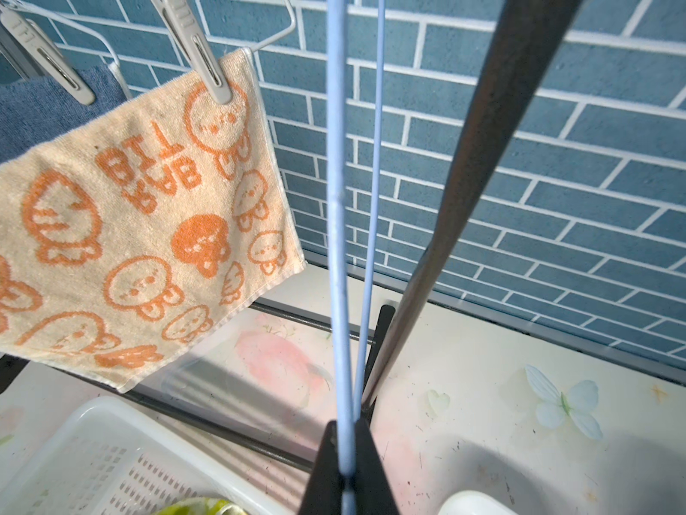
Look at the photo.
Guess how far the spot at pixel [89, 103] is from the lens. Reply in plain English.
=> It's roughly 9.4 in from the lens.
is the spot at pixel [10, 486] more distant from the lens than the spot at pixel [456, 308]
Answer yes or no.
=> No.
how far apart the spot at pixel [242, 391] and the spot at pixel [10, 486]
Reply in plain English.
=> Close to 9.7 in.
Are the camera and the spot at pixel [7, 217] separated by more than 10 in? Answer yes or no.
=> No.
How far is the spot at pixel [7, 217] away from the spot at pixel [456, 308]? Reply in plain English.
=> Close to 21.7 in.
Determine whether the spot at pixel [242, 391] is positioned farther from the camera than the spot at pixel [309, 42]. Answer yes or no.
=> Yes.
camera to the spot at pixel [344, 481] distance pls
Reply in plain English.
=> Close to 2.7 in.
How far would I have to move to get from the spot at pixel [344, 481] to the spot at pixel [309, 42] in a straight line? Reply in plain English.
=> My estimate is 14.6 in.
